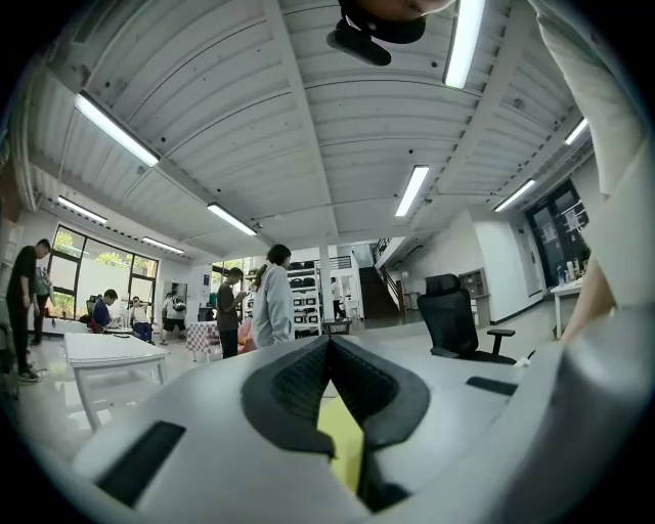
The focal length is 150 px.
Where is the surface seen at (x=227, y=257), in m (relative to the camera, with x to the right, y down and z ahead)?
(-2.962, -0.103, 4.123)

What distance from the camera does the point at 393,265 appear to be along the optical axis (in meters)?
5.624

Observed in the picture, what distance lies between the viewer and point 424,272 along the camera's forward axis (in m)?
4.896

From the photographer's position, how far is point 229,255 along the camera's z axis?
4135mm

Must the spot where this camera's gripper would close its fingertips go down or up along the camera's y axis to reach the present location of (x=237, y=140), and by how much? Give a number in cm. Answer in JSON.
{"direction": "up", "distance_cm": 142.0}

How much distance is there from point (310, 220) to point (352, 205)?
0.953 meters

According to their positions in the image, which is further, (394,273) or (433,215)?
(394,273)

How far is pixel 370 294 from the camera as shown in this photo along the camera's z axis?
17.807 ft

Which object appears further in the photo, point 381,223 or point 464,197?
point 381,223

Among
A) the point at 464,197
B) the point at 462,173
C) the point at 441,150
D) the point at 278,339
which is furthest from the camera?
the point at 464,197

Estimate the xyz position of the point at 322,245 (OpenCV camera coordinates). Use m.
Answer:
(-0.125, -0.406, 3.943)

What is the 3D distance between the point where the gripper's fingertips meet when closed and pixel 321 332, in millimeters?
3259

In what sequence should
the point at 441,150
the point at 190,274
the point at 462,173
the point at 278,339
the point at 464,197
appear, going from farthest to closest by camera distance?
the point at 190,274 → the point at 464,197 → the point at 462,173 → the point at 441,150 → the point at 278,339

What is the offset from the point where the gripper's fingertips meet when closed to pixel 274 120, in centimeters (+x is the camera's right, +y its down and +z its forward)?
(-55.2, -150.2, 110.7)

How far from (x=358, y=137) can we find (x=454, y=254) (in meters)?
3.800

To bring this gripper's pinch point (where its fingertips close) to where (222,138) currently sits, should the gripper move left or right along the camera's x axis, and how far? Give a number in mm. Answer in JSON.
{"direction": "left", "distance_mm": 1187}

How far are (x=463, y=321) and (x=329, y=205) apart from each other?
7.720 ft

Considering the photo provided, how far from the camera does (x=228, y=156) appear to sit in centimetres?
150.4

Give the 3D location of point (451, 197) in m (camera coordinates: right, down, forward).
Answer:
(2.329, -1.202, 2.326)

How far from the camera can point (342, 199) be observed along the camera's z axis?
266.8 cm

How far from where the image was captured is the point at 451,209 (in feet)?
9.652

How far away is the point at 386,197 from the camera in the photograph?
2.658m

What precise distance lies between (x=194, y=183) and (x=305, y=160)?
167.9cm

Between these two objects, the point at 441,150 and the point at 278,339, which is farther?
the point at 441,150

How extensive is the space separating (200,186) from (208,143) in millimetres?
824

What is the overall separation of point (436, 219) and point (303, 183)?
3361 mm

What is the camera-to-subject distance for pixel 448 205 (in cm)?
280.3
